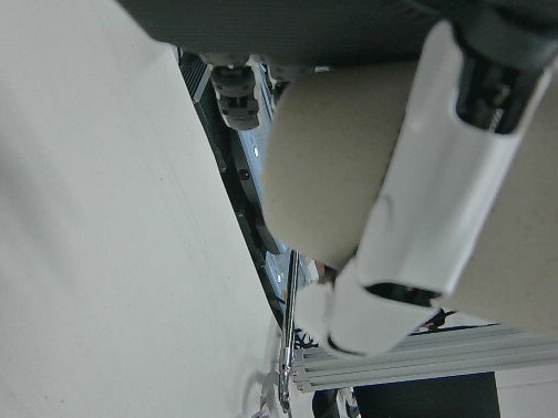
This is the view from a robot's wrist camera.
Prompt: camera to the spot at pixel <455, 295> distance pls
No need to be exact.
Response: 10 cm from the camera.

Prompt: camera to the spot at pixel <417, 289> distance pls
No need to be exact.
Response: 9 cm from the camera.

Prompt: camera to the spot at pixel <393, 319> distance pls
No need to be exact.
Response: 10 cm from the camera.

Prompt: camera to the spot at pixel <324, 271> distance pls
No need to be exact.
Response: 12 cm from the camera.

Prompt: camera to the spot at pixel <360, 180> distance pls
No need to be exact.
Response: 10 cm from the camera.

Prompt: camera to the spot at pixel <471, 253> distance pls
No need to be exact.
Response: 9 cm from the camera.

